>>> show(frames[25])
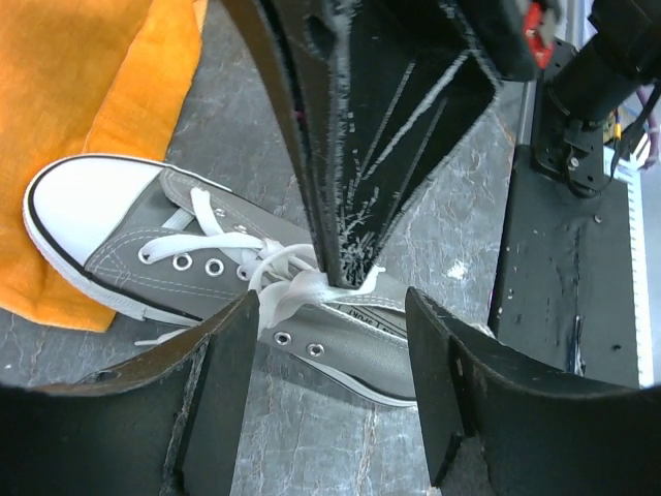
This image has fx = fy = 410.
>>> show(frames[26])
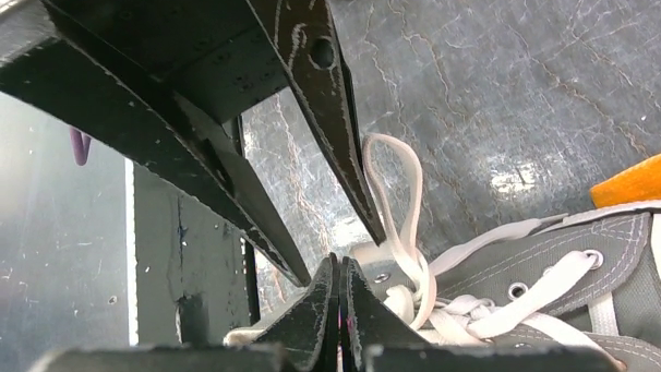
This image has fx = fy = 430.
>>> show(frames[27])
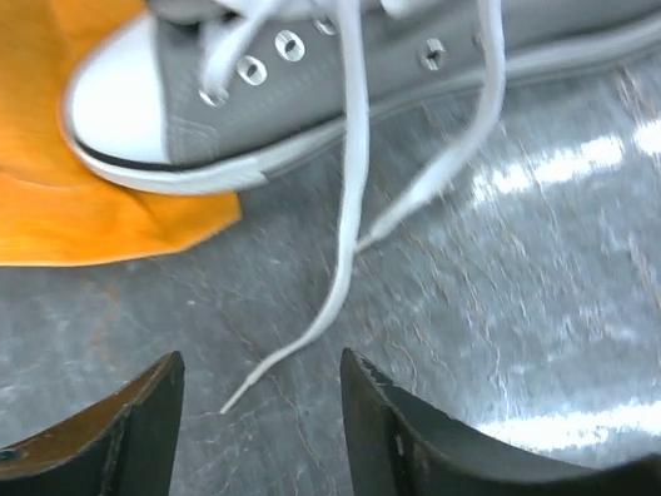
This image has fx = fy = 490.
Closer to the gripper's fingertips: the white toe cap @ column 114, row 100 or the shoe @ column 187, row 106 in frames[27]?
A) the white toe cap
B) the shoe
B
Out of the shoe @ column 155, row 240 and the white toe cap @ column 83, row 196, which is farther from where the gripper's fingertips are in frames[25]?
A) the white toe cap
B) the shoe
A
